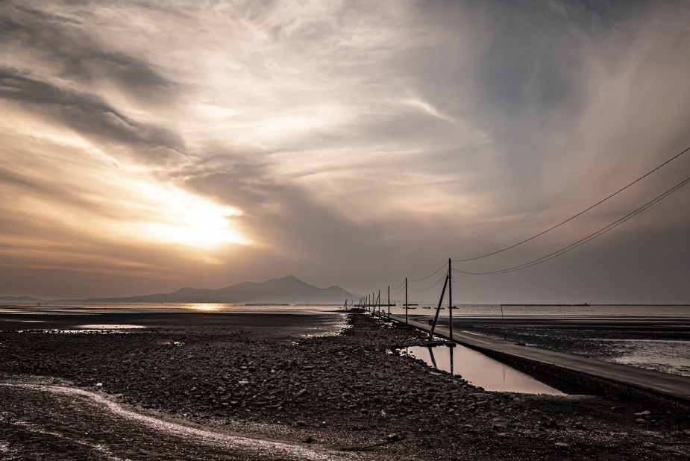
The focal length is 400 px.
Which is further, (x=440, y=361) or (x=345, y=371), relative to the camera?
(x=440, y=361)

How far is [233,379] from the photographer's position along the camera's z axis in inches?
628

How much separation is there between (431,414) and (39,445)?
9.31 meters

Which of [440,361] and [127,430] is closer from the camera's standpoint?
[127,430]

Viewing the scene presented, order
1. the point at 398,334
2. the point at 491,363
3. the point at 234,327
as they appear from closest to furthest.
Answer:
the point at 491,363
the point at 398,334
the point at 234,327

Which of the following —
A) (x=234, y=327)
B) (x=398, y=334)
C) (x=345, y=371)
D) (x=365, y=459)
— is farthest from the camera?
(x=234, y=327)

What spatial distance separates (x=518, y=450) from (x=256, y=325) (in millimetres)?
53035

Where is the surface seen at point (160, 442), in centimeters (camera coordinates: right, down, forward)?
(-388, 448, 858)

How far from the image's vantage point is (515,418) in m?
11.3

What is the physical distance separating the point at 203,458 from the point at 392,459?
11.9 ft

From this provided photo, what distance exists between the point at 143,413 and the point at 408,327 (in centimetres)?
4928

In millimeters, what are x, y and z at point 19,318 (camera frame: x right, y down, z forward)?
(-55088, 15042, 69533)

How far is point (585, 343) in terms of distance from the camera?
128ft

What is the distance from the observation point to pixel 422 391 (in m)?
14.6

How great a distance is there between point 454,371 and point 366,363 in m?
4.89

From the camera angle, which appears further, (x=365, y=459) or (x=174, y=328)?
(x=174, y=328)

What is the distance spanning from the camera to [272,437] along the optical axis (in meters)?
9.56

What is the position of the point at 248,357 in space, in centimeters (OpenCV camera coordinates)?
(-525, 696, 2203)

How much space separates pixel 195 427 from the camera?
33.2 ft

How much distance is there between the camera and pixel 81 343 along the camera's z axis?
3054 cm

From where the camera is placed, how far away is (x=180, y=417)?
1119 cm

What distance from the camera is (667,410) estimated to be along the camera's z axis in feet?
40.7

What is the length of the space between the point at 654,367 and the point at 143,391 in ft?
88.8
